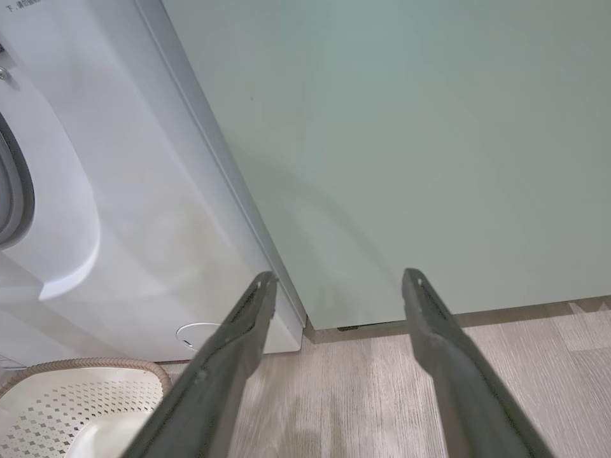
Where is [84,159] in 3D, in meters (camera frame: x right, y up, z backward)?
(-0.172, 0.054, -0.253)

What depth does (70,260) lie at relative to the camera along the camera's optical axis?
37.9 centimetres

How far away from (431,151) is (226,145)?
0.540ft

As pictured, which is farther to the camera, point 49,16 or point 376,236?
point 376,236

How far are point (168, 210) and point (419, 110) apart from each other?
0.226m

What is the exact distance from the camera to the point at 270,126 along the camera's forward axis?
0.228m

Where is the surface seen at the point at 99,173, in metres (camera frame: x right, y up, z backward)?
(-0.165, 0.045, -0.262)

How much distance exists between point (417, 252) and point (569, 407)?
0.317m

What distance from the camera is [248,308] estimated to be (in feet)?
0.278

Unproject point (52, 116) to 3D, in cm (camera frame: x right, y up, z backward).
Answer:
(-19.3, 8.6, -24.8)

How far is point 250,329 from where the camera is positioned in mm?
79

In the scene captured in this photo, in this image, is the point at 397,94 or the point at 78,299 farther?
the point at 78,299

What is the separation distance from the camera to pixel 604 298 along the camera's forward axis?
44.8 centimetres

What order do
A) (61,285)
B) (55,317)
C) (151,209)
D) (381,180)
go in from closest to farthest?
1. (381,180)
2. (151,209)
3. (61,285)
4. (55,317)

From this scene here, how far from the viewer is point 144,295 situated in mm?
392

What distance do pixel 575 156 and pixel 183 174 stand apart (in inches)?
12.65

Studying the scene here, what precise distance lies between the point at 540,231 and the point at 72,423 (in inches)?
28.05

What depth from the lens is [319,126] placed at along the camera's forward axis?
0.742 ft

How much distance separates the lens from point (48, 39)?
0.631 ft

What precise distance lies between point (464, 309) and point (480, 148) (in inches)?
9.96

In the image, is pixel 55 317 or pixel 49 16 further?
pixel 55 317

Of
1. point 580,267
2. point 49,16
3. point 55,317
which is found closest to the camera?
point 49,16

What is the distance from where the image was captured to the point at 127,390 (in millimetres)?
455
